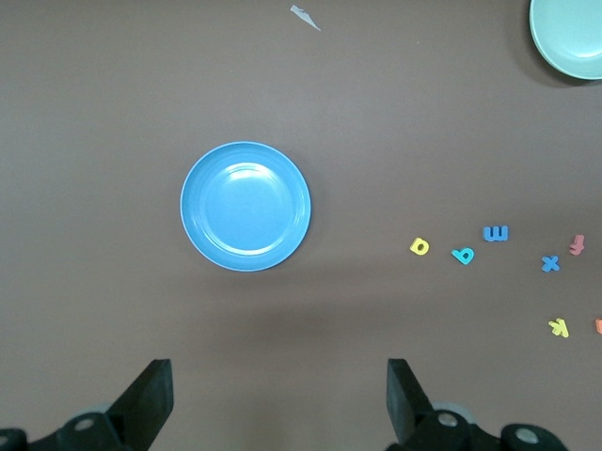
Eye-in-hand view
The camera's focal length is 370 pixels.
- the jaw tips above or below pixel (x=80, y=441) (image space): Above.
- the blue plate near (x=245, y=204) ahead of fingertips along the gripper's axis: 413 mm.
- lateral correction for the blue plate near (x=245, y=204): Left.
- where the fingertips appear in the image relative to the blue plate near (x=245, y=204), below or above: Below.
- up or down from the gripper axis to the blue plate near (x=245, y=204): Up.
